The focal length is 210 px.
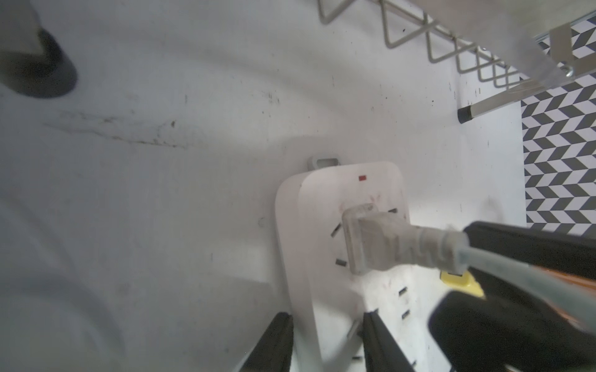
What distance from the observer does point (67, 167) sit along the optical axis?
68 mm

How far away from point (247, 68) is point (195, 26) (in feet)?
0.082

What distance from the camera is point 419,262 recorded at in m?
0.082

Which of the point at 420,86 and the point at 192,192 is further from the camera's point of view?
the point at 420,86

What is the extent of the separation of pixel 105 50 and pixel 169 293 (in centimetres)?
8.8

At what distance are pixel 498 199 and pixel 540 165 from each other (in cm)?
27.1

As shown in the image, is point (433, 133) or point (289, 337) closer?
point (289, 337)

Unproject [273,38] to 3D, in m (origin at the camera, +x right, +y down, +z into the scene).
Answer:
(-0.018, -0.078, 0.113)

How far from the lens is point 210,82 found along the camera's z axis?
94mm

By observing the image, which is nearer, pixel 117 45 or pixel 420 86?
pixel 117 45

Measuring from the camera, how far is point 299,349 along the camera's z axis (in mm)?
98

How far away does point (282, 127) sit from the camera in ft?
0.374

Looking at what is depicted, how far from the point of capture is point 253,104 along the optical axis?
0.344 feet

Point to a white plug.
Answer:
(363, 245)

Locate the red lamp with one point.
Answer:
(362,177)

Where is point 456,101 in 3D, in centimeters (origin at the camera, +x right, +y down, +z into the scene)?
(18.6, -10.7, 26.1)

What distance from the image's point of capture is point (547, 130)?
477 mm

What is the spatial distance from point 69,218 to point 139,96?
46 mm

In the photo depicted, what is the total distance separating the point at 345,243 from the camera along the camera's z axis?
104mm
